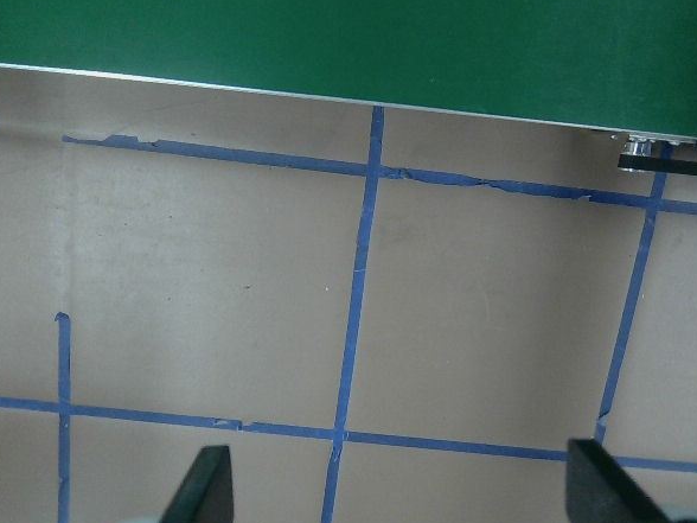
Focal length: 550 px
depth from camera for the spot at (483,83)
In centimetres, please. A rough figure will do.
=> about 37 centimetres
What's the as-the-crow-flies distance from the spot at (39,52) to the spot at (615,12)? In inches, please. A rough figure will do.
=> about 15 inches
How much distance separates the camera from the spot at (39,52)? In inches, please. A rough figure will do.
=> about 14 inches
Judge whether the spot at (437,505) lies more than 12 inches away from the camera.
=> yes
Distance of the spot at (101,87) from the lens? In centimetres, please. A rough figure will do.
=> about 44 centimetres
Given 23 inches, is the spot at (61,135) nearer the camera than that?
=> yes
